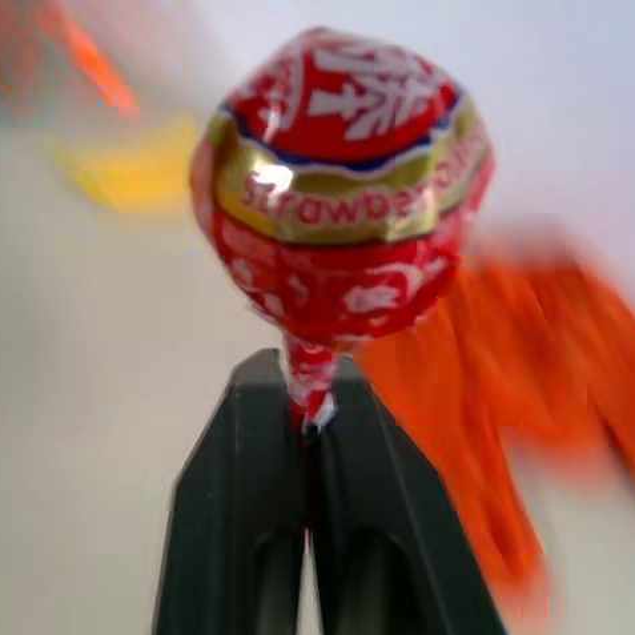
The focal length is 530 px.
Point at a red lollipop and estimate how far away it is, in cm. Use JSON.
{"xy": [342, 165], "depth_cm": 5.7}
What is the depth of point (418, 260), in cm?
6.0
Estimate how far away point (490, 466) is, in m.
0.375
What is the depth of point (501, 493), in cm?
36.8
